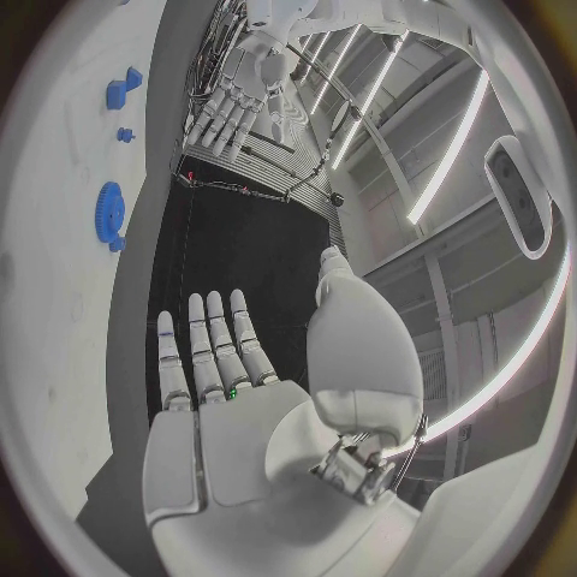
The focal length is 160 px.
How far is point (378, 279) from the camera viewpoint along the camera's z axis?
6.939 ft

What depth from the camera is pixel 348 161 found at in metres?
2.754

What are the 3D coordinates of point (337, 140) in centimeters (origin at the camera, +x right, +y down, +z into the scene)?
(104.2, -229.4, 254.7)

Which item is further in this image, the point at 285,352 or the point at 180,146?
the point at 285,352

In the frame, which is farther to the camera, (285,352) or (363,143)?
(363,143)

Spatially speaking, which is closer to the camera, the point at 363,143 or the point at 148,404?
the point at 148,404

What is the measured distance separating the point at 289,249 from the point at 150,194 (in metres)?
0.980

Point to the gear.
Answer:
(109, 215)

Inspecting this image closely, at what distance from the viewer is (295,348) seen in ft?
3.610

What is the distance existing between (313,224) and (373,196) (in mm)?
1860

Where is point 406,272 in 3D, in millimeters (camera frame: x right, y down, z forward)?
(1783, -181, 1941)

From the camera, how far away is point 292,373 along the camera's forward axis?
41.30 inches

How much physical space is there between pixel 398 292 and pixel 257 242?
2.196m

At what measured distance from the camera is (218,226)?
0.924 meters

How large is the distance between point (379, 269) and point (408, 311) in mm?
750

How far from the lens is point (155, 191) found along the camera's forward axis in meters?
0.356

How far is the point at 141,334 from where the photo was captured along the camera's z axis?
36.3 centimetres

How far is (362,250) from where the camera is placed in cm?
227.1
